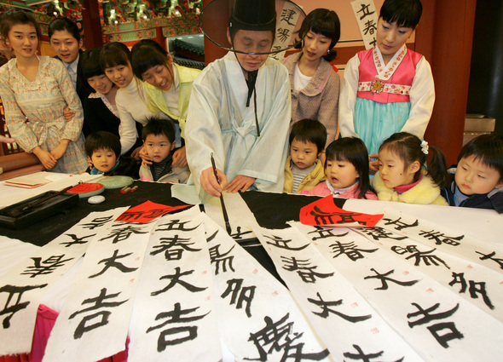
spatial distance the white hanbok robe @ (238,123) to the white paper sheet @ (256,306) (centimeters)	112.3
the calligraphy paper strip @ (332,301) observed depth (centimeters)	74.0
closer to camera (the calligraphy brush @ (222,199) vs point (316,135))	calligraphy brush @ (222,199)
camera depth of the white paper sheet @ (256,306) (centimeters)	73.6
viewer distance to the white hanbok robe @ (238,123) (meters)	1.722
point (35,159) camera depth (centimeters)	230.9
